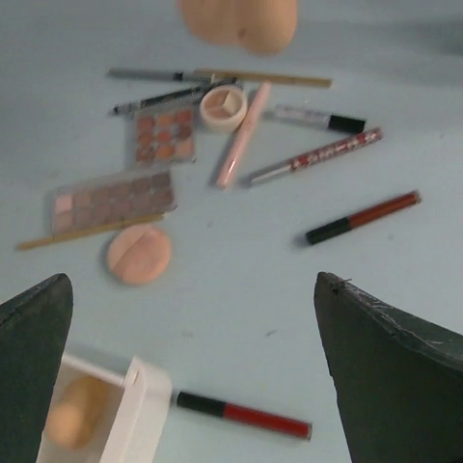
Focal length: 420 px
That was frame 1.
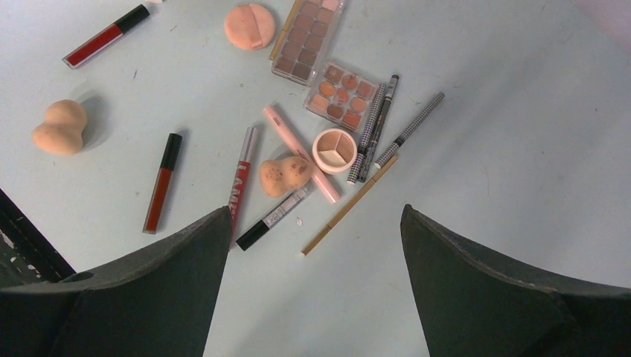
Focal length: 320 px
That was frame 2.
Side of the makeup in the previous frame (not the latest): right.
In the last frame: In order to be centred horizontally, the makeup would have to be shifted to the right.
